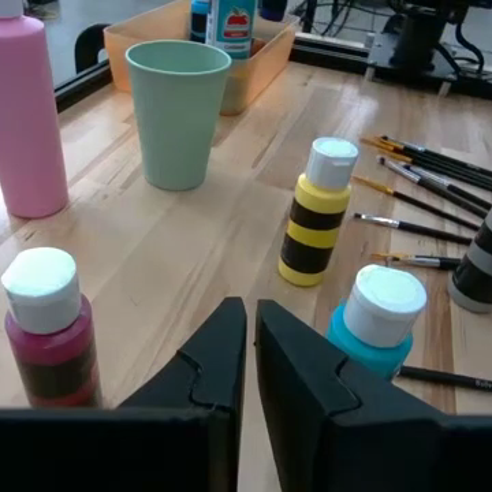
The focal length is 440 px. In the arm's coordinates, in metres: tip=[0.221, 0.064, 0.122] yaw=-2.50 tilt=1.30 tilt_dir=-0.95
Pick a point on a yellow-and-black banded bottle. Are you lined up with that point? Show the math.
Yellow-and-black banded bottle: at (321, 198)
Where the gripper would land, going straight down: below the image
Gap right in the image ≈ 0.060 m
Gap up in the image ≈ 0.160 m
Image right, in the arm's axes = (cos(yaw), sin(yaw)) = (cos(-2.50), sin(-2.50)) = (-0.801, -0.598)
Image up, in the arm's axes = (-sin(yaw), cos(yaw)) = (0.598, -0.801)
Move = gap right * image right + gap up * image up = 0.060 * (-0.801, -0.598) + 0.160 * (0.598, -0.801) = (0.048, -0.164) m
Goal = tip + move = (0.221, 0.064) + (0.048, -0.164) = (0.269, -0.100) m
Length of the move = sqrt(0.048^2 + (-0.164)^2) = 0.171 m
Lined up (within 0.02 m)? 0.171 >= 0.02, so no
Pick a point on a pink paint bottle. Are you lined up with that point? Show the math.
Pink paint bottle: at (3, 34)
Where the gripper would land, going straight down: below the image
Gap right in the image ≈ -0.137 m
Gap up in the image ≈ 0.212 m
Image right, in the arm's axes = (cos(yaw), sin(yaw)) = (cos(-2.50), sin(-2.50)) = (-0.801, -0.598)
Image up, in the arm's axes = (-sin(yaw), cos(yaw)) = (0.598, -0.801)
Move = gap right * image right + gap up * image up = -0.137 * (-0.801, -0.598) + 0.212 * (0.598, -0.801) = (0.237, -0.088) m
Goal = tip + move = (0.221, 0.064) + (0.237, -0.088) = (0.458, -0.024) m
Length of the move = sqrt(0.237^2 + (-0.088)^2) = 0.253 m
Lined up (within 0.02 m)? 0.253 >= 0.02, so no
